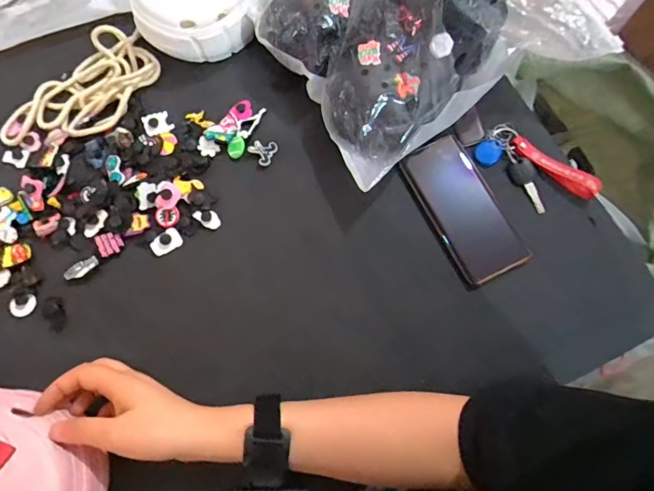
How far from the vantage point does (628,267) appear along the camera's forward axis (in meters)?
0.45

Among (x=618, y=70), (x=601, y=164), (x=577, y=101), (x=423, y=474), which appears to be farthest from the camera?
(x=601, y=164)

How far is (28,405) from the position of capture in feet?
1.13

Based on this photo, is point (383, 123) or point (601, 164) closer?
point (383, 123)

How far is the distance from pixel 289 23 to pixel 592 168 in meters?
0.75

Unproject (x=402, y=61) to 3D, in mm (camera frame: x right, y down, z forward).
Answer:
(75, -183, 417)

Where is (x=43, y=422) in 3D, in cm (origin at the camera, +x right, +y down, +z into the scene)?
(-22.6, 14.1, 33.4)

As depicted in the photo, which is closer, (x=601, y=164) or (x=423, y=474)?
(x=423, y=474)

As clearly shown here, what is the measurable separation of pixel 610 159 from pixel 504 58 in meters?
0.55

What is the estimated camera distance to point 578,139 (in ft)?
2.77

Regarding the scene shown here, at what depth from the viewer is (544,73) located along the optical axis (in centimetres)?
75.7

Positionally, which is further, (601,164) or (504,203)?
(601,164)

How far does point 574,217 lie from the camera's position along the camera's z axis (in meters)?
0.45

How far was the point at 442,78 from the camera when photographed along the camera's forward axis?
1.378 ft

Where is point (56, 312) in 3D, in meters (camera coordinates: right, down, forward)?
(-0.270, 0.067, 0.417)

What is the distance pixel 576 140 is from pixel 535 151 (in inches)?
18.93

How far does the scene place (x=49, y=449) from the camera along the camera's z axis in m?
0.32

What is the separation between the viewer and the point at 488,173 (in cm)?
46.4

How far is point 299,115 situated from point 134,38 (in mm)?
221

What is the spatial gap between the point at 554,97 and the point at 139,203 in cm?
76.5

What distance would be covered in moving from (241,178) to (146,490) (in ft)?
1.01

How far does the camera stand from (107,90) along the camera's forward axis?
0.48m

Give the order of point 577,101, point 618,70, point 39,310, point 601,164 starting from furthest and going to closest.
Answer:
point 601,164 → point 577,101 → point 618,70 → point 39,310
